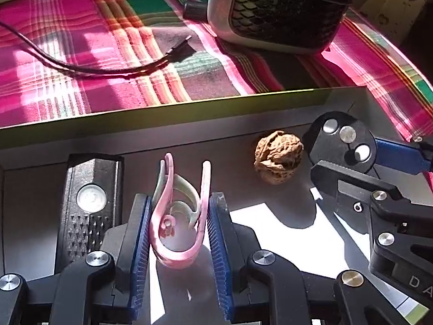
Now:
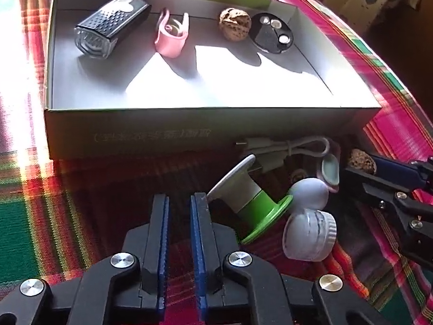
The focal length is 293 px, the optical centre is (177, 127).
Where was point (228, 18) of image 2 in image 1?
[269, 159]
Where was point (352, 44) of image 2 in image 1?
[417, 93]
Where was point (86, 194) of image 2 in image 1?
out of view
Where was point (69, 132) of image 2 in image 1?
out of view
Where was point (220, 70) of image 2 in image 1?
hidden
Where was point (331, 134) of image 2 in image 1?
hidden
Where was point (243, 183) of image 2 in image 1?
out of view
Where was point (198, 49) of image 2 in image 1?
hidden
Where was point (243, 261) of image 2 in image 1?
on the gripper
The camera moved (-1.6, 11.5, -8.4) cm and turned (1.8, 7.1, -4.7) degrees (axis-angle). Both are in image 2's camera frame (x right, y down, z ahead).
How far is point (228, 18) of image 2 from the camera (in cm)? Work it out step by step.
In image 1: (269, 159)
Lens distortion: too large to triangulate
Depth by eye ≈ 23.1 cm
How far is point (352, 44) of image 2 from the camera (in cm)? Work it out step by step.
In image 1: (417, 93)
Lens distortion: too large to triangulate
Depth by eye ≈ 36.6 cm
